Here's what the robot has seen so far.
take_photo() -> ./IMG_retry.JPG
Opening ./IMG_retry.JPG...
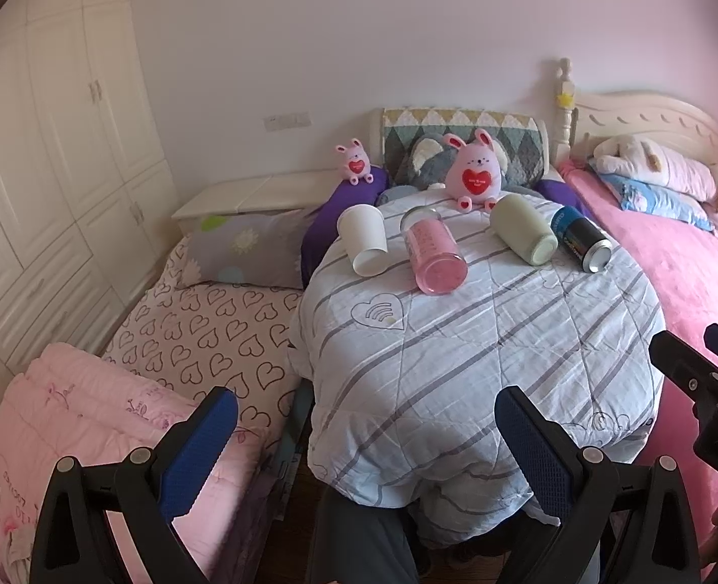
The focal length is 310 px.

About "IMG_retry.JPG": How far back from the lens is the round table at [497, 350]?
Roughly 31.9 cm from the viewpoint.
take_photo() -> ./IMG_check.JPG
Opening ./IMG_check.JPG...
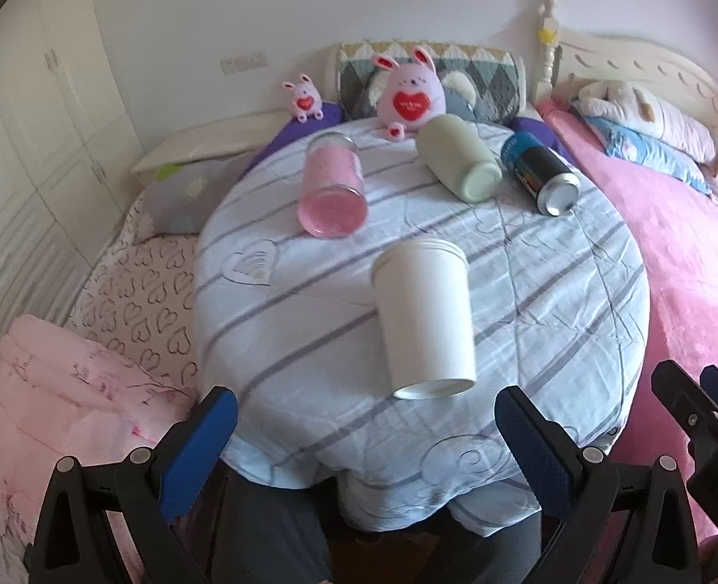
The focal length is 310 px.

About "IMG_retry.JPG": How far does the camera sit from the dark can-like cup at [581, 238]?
Its depth is about 38.6 cm.
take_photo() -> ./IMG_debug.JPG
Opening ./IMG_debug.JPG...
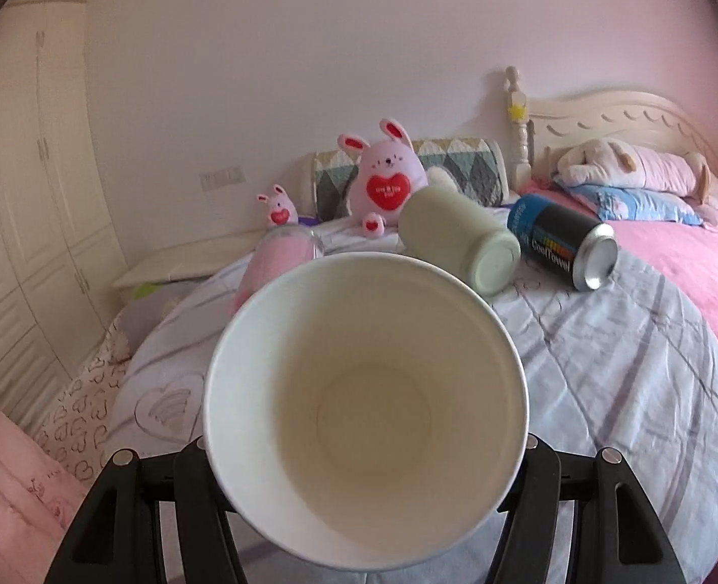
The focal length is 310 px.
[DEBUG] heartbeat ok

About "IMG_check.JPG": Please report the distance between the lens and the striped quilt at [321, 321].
Approximately 25.4 cm.
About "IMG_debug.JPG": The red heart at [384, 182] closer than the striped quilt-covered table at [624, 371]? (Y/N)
N
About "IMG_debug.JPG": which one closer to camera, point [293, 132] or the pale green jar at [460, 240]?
The pale green jar at [460, 240] is the nearer one.
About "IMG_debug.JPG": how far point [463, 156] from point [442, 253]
Close to 91.9 cm.
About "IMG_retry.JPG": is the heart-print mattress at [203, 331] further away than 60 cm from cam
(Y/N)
Y
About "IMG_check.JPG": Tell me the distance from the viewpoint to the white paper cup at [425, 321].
18.8 cm or so.
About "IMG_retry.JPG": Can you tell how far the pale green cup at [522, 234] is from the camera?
40.9 cm, roughly.
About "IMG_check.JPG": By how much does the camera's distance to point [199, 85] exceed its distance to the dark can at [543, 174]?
Point [199, 85] is farther by 92.8 cm.
